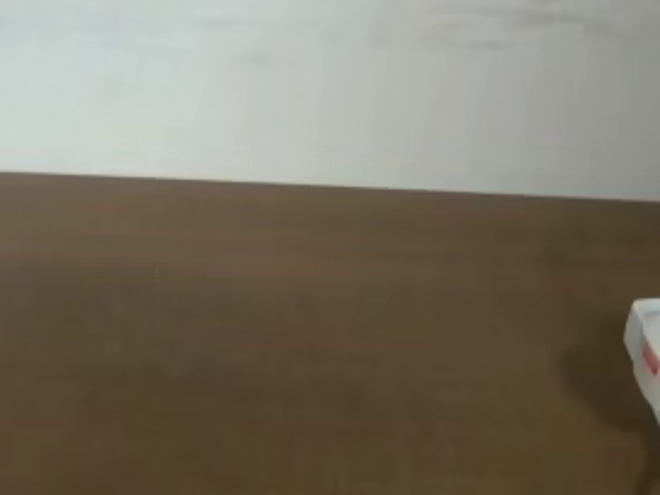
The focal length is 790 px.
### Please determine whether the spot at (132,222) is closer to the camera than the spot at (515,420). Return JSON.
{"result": false}

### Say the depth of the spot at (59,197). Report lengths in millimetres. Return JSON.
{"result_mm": 594}

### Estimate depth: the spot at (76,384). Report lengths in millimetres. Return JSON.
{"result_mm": 392}

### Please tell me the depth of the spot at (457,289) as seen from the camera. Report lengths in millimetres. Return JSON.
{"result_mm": 493}

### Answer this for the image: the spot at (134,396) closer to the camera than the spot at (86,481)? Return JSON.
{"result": false}

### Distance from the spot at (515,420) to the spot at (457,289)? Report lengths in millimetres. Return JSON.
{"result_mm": 121}

